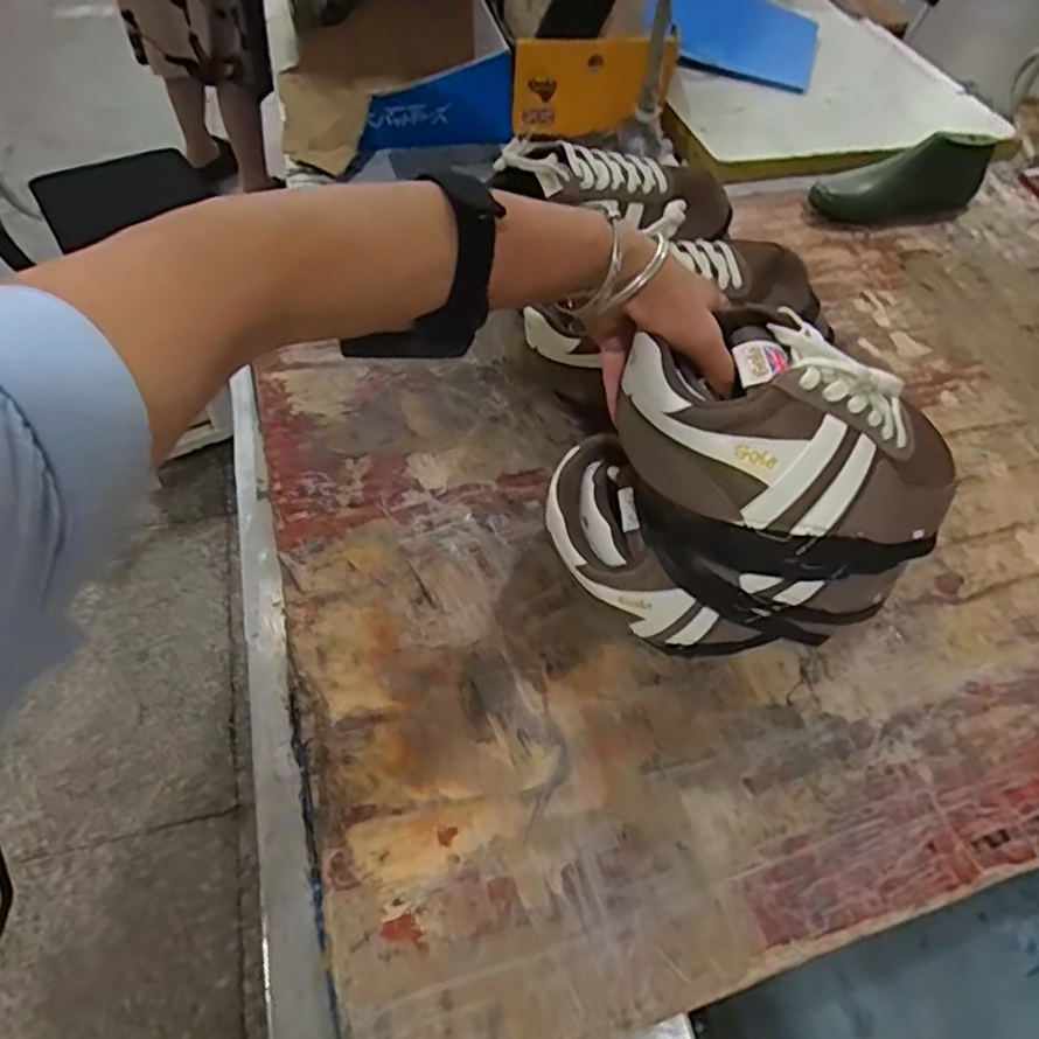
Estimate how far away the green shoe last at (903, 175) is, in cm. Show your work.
Opposite edges: (817, 215), (996, 142)
Actual size: about 24.3 cm
Apparent size = sqrt((996 - 817)^2 + (215 - 142)^2) = 193 px
Focal length: about 700 px
Depth = focal length * actual size / apparent size = 700 * 24.3 / 193 = 88.1 cm
